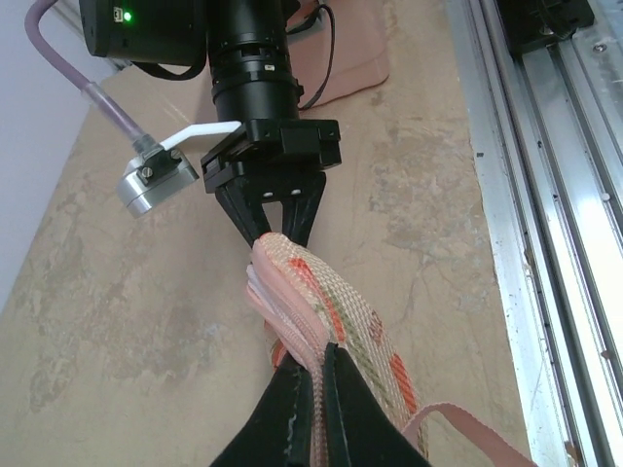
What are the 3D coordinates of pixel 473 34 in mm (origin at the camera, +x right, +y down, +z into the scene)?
(175, -218, 410)

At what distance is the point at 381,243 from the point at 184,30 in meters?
0.225

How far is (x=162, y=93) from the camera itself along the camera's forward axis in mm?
667

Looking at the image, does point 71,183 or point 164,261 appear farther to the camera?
point 71,183

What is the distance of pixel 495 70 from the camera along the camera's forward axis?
14.84 inches

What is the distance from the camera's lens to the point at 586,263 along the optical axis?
269mm

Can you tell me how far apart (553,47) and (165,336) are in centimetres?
48.6

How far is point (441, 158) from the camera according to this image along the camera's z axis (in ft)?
1.172

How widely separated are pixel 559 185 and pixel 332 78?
0.821ft

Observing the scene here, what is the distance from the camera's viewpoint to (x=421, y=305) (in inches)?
12.02

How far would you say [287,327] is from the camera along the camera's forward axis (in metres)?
0.097

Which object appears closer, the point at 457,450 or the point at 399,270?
the point at 457,450

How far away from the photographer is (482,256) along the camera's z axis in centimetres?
30.1

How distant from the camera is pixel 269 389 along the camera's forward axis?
7.1 centimetres

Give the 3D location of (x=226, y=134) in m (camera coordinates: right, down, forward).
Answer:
(-0.054, -0.062, 0.236)

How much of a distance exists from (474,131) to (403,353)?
0.709 ft

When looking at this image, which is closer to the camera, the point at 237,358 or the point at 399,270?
the point at 399,270
